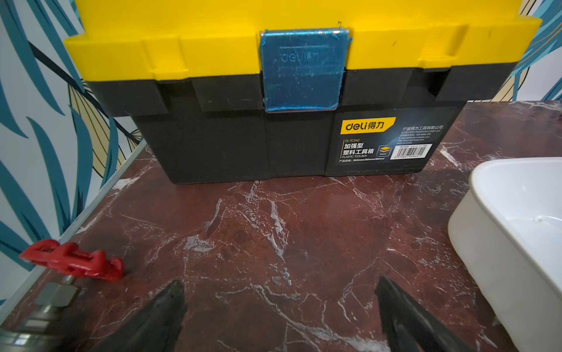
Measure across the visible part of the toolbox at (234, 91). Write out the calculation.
Actual size: about 33.6 cm
Opposite edges: (92, 91), (496, 91)
Apparent size = 496 - 92 = 404 px
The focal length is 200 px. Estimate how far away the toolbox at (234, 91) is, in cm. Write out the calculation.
Distance from the camera = focal length * actual size / apparent size = 200 * 33.6 / 404 = 16.6 cm
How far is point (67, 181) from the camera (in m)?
0.277
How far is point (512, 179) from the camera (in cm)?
18.3
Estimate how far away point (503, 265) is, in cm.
13.8
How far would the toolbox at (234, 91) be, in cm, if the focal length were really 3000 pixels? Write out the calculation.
Distance from the camera = focal length * actual size / apparent size = 3000 * 33.6 / 404 = 249.5 cm
